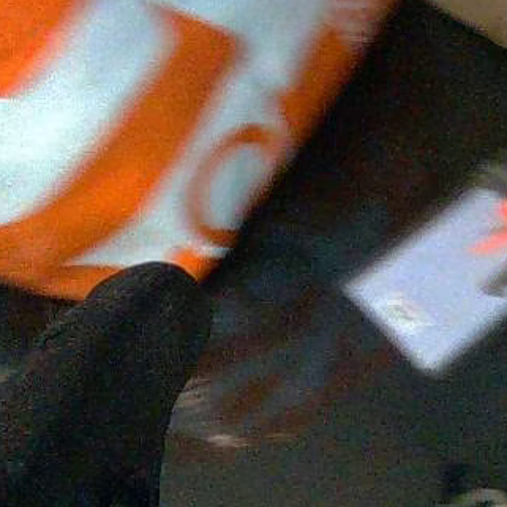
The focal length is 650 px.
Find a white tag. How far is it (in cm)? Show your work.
Pixel: (425, 294)
Edge pixels: (413, 232), (492, 325)
Span in the image = sqrt((492 - 413)^2 + (325 - 232)^2) = 122 px
True span: about 4.8 cm
Depth = focal length * true span / span in the image = 650 * 4.8 / 122 = 25.6 cm
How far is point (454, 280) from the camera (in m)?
0.240
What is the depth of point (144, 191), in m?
0.225
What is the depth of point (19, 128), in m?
0.185
